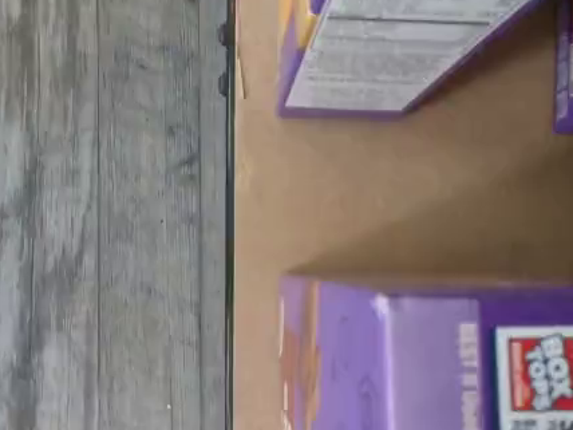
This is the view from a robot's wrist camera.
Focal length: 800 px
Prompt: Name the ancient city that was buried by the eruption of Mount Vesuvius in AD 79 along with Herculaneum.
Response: Pompeii

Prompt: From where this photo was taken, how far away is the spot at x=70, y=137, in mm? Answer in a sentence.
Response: In camera coordinates, the spot at x=70, y=137 has a depth of 373 mm.

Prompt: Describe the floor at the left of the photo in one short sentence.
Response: It is a weathered grey floor with a wood-plank look.

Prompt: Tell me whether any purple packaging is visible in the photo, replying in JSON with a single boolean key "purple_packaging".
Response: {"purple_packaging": true}

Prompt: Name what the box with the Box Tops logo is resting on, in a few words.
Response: A brown, cardboard-like surface

